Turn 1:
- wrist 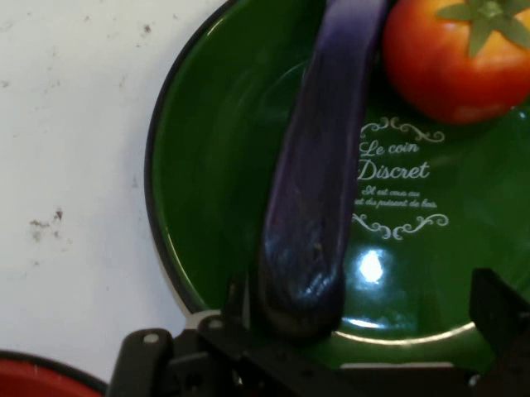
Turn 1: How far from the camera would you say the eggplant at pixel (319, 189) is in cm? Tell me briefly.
Approximately 21.3 cm.
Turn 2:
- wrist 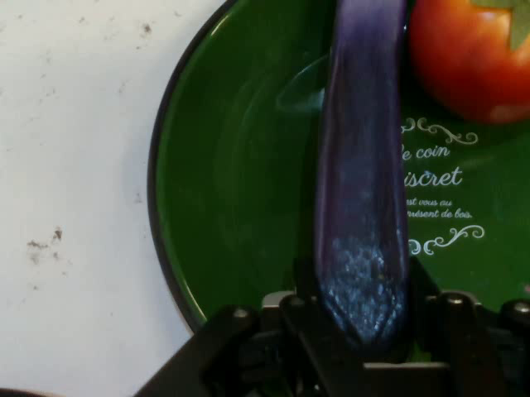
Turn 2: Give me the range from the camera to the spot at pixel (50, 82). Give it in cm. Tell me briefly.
Depth: 25.9 cm.
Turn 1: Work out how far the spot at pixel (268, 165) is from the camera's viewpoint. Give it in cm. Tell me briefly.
Approximately 25.6 cm.
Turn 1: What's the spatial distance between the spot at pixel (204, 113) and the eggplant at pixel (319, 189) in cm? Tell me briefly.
Around 7.7 cm, point to point.
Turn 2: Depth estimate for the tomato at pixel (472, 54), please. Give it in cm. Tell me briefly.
18.8 cm or so.
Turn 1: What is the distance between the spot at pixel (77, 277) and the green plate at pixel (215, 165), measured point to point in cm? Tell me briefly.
approx 8.7 cm
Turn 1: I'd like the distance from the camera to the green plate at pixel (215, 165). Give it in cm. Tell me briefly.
25.2 cm from the camera.
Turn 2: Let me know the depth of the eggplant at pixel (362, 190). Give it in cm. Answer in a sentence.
It's about 18.1 cm away.
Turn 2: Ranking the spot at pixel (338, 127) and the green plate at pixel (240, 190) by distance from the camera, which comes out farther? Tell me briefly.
The green plate at pixel (240, 190), by depth.
